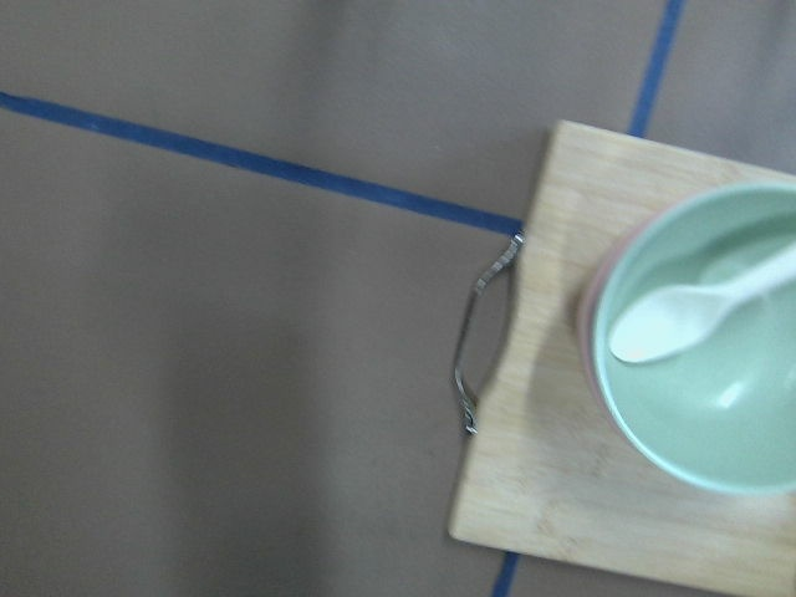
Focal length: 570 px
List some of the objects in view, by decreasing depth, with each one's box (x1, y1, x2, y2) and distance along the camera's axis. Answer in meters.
wooden cutting board: [450, 122, 796, 597], 0.322 m
light green bowl: [587, 183, 796, 494], 0.290 m
white plastic spoon: [609, 243, 796, 363], 0.284 m

